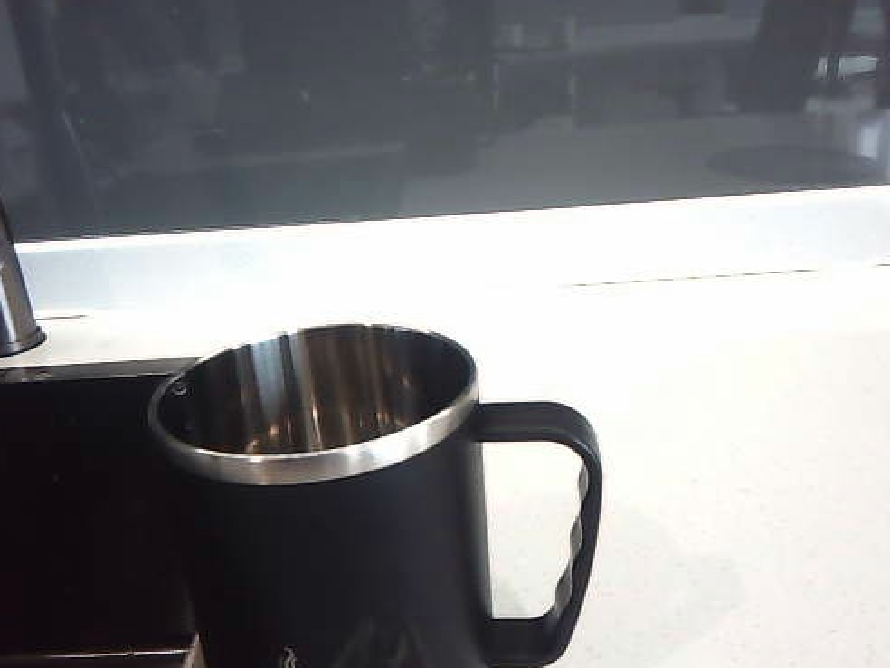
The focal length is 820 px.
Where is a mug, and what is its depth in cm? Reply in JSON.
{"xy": [337, 540], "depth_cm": 18.9}
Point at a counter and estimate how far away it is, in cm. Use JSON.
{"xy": [818, 487], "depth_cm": 35.4}
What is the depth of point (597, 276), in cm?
61.8
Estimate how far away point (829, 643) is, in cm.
27.0
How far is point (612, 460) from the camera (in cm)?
38.5
